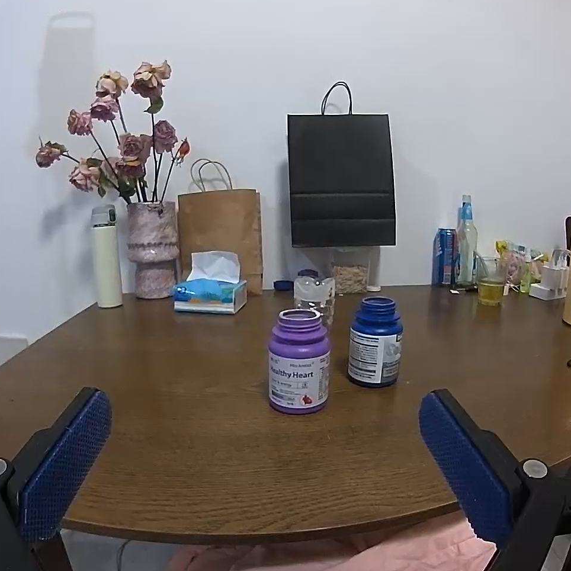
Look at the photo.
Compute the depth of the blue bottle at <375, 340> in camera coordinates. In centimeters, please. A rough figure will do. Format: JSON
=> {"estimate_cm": 39}
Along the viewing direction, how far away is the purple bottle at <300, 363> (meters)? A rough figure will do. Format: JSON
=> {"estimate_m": 0.34}
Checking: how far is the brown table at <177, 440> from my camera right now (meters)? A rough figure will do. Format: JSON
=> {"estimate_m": 0.31}
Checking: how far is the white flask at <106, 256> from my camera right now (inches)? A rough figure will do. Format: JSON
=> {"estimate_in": 31}
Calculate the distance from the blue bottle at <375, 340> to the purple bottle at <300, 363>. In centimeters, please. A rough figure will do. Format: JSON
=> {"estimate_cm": 10}
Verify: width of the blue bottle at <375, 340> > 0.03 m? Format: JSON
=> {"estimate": true}
